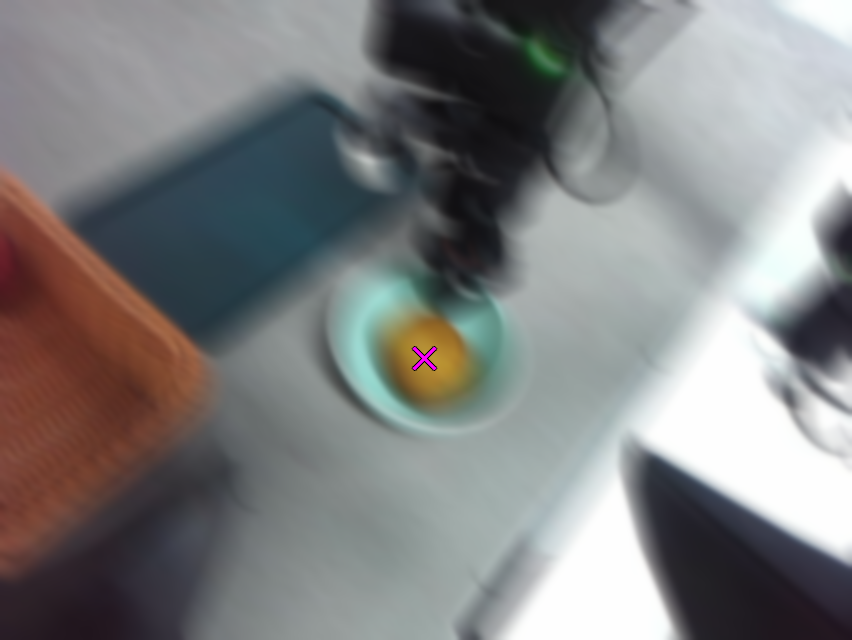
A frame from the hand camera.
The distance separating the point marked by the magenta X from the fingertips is twenty-eight centimetres.
